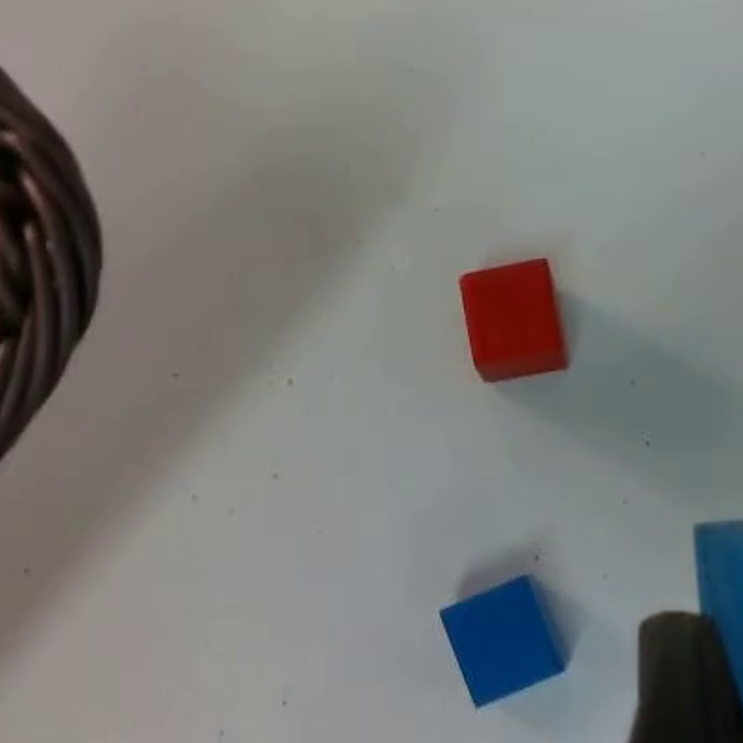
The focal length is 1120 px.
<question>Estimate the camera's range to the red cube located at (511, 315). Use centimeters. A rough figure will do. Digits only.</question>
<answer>35</answer>
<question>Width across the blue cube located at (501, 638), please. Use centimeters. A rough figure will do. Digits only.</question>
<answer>3</answer>
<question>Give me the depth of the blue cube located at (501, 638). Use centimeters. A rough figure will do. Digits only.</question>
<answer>33</answer>
